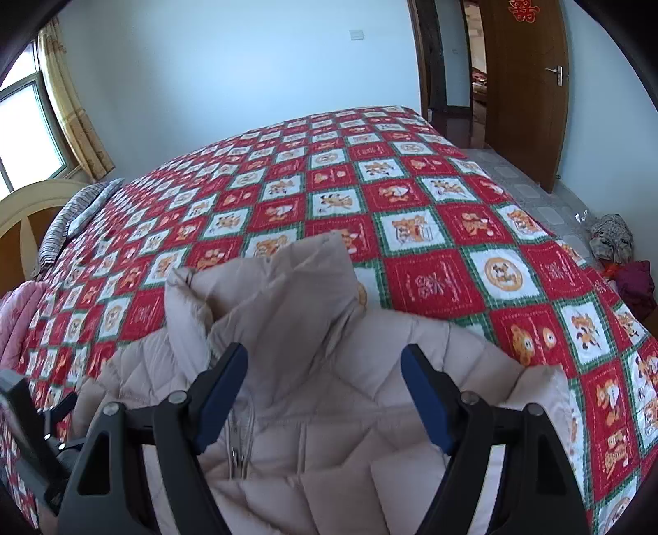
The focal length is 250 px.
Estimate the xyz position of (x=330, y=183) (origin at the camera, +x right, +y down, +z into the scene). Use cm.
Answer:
(1.6, -18.3, 44.7)

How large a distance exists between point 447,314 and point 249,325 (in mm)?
188

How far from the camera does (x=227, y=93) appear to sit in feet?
4.68

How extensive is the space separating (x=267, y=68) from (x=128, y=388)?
2.03m

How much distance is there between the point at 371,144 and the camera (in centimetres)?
53.8

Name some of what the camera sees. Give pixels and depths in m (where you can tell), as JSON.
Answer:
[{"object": "red-and-white patterned quilt", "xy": [411, 198], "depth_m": 0.369}, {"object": "open wooden door", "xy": [526, 82]}, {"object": "collar", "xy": [288, 280], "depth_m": 0.200}]

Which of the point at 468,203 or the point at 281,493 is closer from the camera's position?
the point at 281,493

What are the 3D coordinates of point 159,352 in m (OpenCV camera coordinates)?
(-0.183, 0.080, 0.233)

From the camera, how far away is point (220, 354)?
6.87 inches

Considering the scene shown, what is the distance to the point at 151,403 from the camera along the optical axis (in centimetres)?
19.8

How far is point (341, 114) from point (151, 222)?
78.5cm

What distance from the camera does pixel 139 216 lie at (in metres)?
0.60

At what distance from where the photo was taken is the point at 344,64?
52.91 inches

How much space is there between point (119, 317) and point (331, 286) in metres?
0.37

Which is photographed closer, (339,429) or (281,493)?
(281,493)

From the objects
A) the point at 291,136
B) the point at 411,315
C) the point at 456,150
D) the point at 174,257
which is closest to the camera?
the point at 411,315

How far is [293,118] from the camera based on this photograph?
1.65 m

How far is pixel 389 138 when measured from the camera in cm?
54.6
